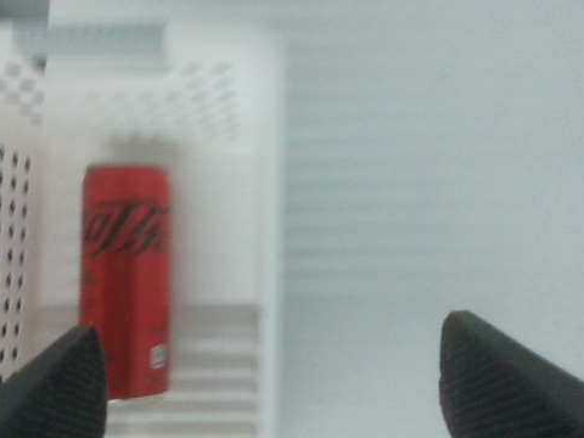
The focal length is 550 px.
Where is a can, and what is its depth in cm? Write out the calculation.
Position in the image: (125, 286)
Edge pixels: (124, 398), (126, 166)
Apparent size = √((126 − 124)² + (398 − 166)²) = 232 px
Physical size ≈ 12.6 cm
Distance from the camera = focal length × physical size / apparent size = 550 × 12.6 / 232 = 29.9 cm
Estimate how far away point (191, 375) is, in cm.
35.7
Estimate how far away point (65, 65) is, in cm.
27.7
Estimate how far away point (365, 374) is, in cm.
37.1
